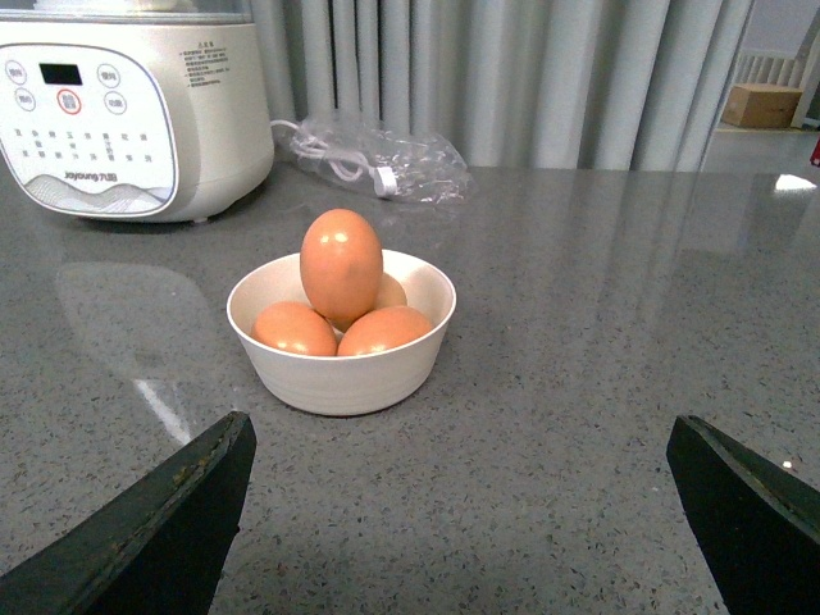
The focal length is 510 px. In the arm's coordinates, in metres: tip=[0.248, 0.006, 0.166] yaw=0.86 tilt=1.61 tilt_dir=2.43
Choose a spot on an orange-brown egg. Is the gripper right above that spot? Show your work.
Orange-brown egg: pixel (288, 326)
Where the gripper would land: below the picture
Gap right in the picture ≈ -0.069 m
Gap up in the picture ≈ 0.141 m
Picture right, in the arm's axes = (cos(yaw), sin(yaw)) = (cos(0.86), sin(0.86)) = (0.652, 0.758)
Picture up, in the arm's axes = (-sin(yaw), cos(yaw)) = (-0.758, 0.652)
Move = gap right × picture right + gap up × picture up = -0.069 × (0.652, 0.758) + 0.141 × (-0.758, 0.652) = (-0.152, 0.040) m
Target = tip + move = (0.248, 0.006) + (-0.152, 0.040) = (0.096, 0.046) m
Distance to move = √((-0.152)² + 0.040²) = 0.157 m
Lined up (within 0.02 m)? 0.157 ≥ 0.02, so no
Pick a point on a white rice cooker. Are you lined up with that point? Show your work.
White rice cooker: pixel (135, 105)
Where the gripper would land: below the picture
Gap right in the picture ≈ -0.215 m
Gap up in the picture ≈ 0.334 m
Picture right, in the arm's axes = (cos(yaw), sin(yaw)) = (cos(0.86), sin(0.86)) = (0.652, 0.758)
Picture up, in the arm's axes = (-sin(yaw), cos(yaw)) = (-0.758, 0.652)
Move = gap right × picture right + gap up × picture up = -0.215 × (0.652, 0.758) + 0.334 × (-0.758, 0.652) = (-0.393, 0.055) m
Target = tip + move = (0.248, 0.006) + (-0.393, 0.055) = (-0.145, 0.061) m
Distance to move = √((-0.393)² + 0.055²) = 0.397 m
Lined up (within 0.02 m)? 0.397 ≥ 0.02, so no
